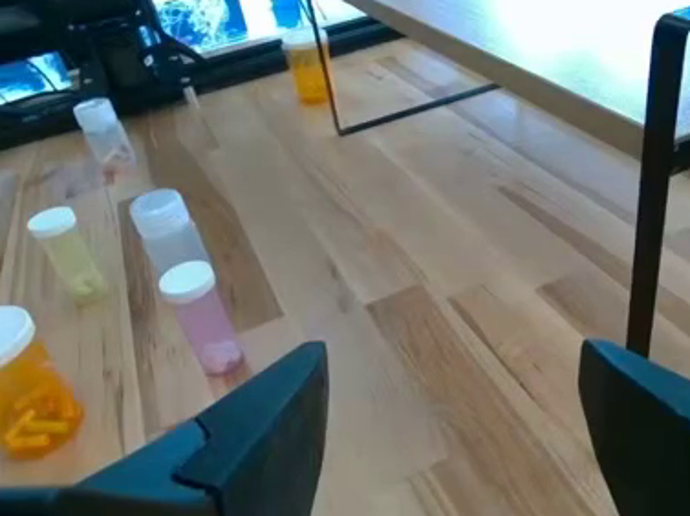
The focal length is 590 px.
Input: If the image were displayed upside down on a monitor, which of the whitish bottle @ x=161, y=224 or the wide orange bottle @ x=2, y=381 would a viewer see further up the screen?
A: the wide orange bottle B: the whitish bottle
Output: A
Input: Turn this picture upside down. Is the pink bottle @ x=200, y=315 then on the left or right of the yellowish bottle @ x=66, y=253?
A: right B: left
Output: B
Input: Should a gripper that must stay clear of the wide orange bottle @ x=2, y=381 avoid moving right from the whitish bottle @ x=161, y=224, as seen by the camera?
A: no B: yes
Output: A
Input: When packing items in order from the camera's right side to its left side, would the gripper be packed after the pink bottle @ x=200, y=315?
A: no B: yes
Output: A
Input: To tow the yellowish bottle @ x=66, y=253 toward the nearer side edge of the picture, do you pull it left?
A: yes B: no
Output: A
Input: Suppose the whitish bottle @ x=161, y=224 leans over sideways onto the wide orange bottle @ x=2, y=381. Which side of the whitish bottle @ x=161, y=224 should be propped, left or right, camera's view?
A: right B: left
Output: B
